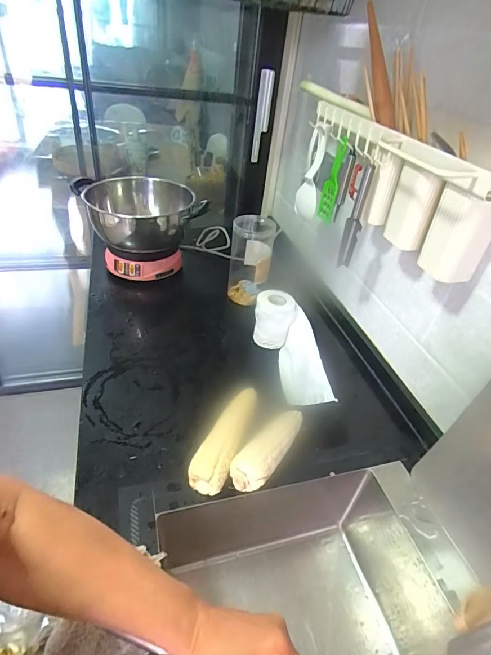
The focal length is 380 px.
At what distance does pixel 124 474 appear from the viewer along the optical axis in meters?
0.588

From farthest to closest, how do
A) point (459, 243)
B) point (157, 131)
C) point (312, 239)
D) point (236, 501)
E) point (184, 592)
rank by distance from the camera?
point (157, 131), point (312, 239), point (236, 501), point (459, 243), point (184, 592)

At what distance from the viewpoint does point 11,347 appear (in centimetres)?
170.9

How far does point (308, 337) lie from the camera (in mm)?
790

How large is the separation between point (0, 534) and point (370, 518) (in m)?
0.663

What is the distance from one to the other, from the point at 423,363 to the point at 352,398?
0.476 feet

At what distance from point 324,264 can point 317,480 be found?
54.7cm

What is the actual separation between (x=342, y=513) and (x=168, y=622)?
1.523 feet

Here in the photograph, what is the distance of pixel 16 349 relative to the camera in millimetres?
1700

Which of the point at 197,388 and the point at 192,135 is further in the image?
the point at 192,135

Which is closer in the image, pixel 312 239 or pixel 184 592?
pixel 184 592

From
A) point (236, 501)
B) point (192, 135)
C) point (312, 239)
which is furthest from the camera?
point (192, 135)

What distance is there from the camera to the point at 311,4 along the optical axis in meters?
0.649

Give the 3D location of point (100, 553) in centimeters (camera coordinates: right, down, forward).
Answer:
(-11.9, 18.5, 31.5)

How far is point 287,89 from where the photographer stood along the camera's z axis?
109.8cm

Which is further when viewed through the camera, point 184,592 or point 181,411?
point 181,411

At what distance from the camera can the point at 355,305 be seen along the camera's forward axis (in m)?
0.857

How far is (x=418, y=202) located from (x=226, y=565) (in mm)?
672

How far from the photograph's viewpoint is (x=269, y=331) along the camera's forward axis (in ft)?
2.710

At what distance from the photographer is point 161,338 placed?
84.2 centimetres

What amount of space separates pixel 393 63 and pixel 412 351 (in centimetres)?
48.3

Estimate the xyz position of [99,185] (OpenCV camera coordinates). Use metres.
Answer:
(-0.395, -0.384, 1.040)

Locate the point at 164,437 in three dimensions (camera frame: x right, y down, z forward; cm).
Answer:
(-13.5, 18.4, 64.1)
